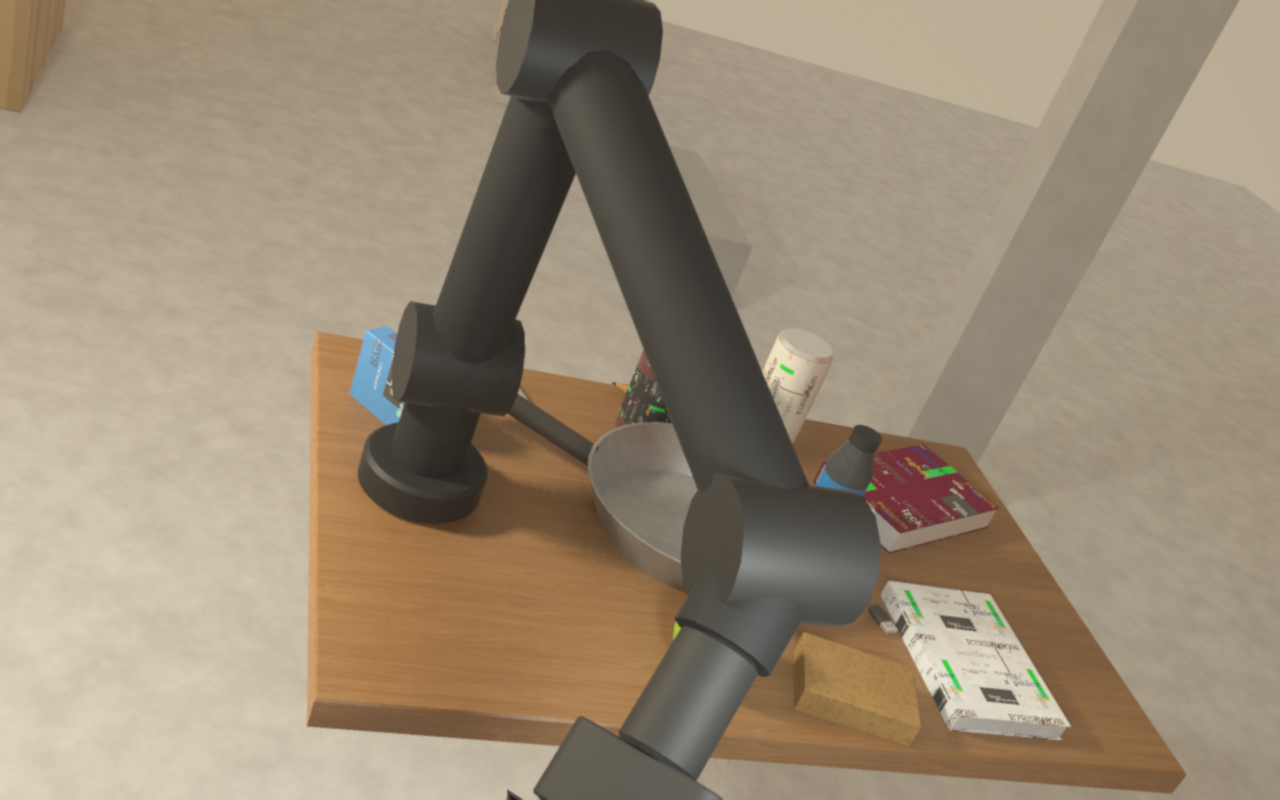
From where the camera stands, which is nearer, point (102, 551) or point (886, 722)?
point (886, 722)

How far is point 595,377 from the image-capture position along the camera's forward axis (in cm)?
284.1

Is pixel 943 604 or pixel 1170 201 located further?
pixel 1170 201

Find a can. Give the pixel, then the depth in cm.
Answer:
(796, 374), 141.6 cm

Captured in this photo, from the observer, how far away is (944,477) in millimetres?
1480

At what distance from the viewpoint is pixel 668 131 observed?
440.8 centimetres

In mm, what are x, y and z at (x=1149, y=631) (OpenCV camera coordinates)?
(1062, 483, 2718)

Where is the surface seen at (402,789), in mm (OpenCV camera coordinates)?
(-317, 520, 1742)

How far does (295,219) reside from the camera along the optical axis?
2.994 metres

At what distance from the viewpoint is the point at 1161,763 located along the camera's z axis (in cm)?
121.2

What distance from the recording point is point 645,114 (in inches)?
34.71

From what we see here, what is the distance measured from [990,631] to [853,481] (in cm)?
19.6

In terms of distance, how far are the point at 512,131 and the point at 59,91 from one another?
2.613 m

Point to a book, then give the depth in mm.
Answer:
[922, 499], 1421 mm

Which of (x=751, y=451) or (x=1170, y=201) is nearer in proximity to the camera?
(x=751, y=451)

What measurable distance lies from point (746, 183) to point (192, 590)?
2704 mm

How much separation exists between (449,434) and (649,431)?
0.269 meters

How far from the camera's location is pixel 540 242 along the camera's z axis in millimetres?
1012

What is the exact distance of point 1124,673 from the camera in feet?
8.380
